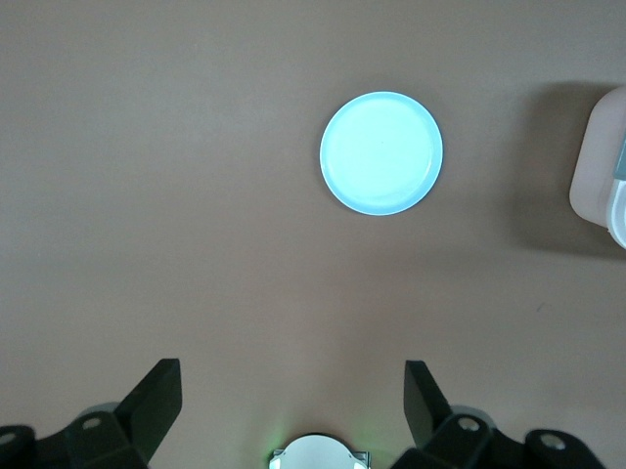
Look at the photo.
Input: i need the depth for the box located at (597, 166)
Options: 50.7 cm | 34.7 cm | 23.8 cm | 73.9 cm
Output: 50.7 cm
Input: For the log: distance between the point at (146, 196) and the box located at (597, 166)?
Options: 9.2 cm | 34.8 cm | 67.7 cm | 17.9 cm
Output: 67.7 cm
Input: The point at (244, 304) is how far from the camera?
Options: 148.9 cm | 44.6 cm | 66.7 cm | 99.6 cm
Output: 66.7 cm
